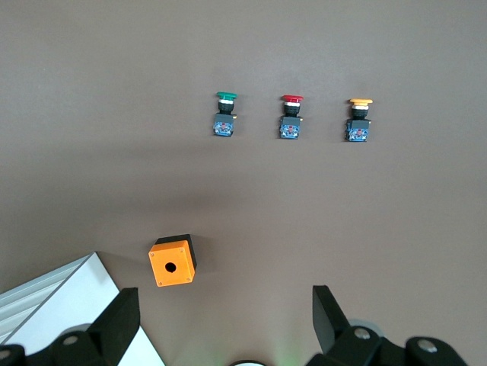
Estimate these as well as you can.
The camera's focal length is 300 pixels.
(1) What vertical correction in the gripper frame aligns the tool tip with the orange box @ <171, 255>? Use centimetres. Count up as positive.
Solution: -12.4
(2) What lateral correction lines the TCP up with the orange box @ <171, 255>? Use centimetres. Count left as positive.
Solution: 12.7
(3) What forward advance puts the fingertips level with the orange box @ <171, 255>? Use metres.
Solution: 0.393
